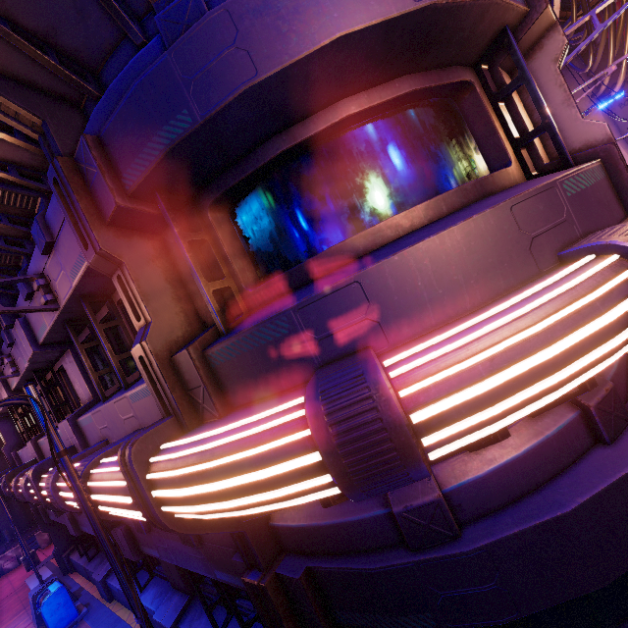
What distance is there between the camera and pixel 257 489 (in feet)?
7.13

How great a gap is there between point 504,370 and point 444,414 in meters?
0.45

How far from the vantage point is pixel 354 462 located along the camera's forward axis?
6.08ft

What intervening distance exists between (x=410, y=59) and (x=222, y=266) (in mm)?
2660

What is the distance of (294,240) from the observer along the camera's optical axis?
3297mm

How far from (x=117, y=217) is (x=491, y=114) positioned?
4.09 metres

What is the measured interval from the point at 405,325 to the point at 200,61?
8.78 ft

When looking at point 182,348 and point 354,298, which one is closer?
point 354,298

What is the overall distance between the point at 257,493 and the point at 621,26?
17.3 m

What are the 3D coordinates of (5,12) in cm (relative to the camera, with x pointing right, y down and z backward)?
(-264, -258, -268)

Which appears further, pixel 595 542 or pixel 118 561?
pixel 118 561

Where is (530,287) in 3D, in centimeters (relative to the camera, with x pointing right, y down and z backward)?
(159, -20, -231)

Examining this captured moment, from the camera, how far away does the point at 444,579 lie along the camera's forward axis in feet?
8.44

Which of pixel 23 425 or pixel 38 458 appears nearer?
pixel 38 458

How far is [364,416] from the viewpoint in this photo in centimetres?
183

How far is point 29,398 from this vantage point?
315 cm

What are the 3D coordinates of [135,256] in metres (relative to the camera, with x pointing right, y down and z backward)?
(-1.89, -0.61, -3.33)

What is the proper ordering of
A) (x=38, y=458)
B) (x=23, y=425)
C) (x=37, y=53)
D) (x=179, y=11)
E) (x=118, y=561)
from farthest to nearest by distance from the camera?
(x=23, y=425)
(x=38, y=458)
(x=118, y=561)
(x=37, y=53)
(x=179, y=11)

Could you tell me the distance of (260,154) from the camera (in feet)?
9.98

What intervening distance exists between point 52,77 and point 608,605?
7.82 metres

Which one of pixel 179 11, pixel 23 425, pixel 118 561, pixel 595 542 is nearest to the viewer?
pixel 595 542

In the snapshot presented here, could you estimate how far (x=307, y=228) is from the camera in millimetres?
3229

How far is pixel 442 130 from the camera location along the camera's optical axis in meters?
3.34
